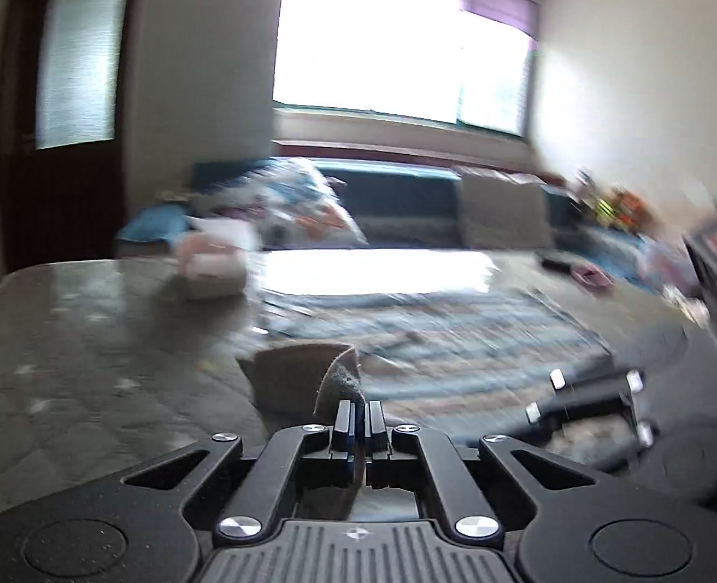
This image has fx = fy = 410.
In this picture, how far from the camera is the point at (147,248), in meters?
=> Depth: 1.16 meters.
quick check: the point at (510,170) or the point at (684,175) closer to cam?
=> The point at (684,175) is the nearer one.
Depth reading at the point at (634,193), in meters?
=> The point at (634,193) sits about 2.08 meters away.
distance camera the point at (86,256)
(in meters)
=> Around 1.88 meters.
Estimate the true distance between the point at (507,178) and the point at (634,193). (in meters)
=> 0.88 meters
Of the point at (658,283) and the point at (507,178), which has the smaller depth?
=> The point at (658,283) is closer.
Estimate how far the point at (147,248) lies from the point at (684,175) in the physical scene. (in meters)
=> approx 2.64 meters
